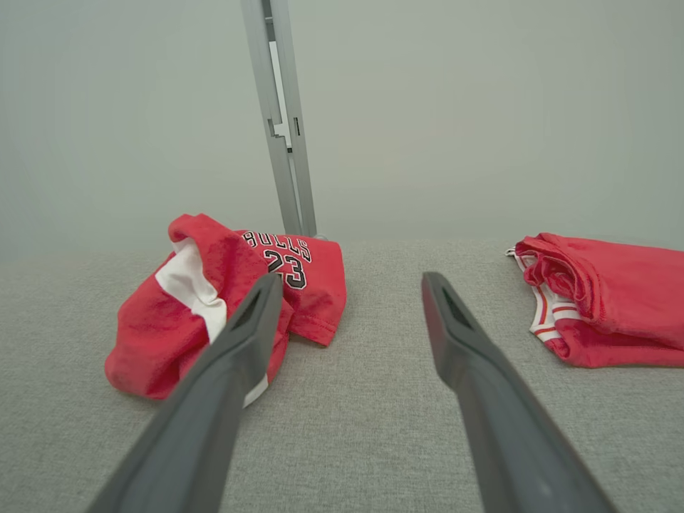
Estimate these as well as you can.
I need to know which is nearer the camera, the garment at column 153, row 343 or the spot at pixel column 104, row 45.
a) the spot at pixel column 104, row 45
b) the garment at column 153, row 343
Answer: b) the garment at column 153, row 343
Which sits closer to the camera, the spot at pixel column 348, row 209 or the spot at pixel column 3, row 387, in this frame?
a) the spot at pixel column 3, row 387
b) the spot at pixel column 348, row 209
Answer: a) the spot at pixel column 3, row 387
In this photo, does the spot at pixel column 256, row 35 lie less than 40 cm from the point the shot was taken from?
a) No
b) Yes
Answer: a) No
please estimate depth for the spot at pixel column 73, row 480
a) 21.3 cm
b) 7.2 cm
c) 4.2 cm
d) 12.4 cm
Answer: a) 21.3 cm
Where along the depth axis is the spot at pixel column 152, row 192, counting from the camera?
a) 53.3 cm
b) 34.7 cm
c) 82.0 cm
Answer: c) 82.0 cm
